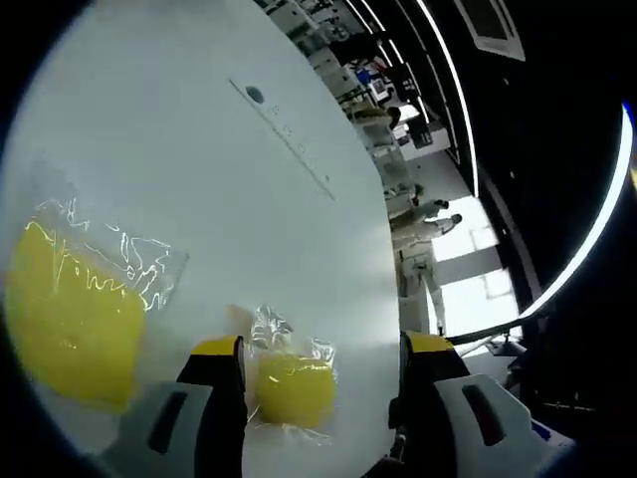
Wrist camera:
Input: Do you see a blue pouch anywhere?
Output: no
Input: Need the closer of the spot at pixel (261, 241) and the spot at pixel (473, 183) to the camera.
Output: the spot at pixel (261, 241)
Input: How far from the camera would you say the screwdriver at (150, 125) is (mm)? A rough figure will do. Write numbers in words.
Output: screwdriver not found
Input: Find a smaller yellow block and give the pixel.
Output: (291, 386)
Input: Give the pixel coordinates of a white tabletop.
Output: (199, 179)
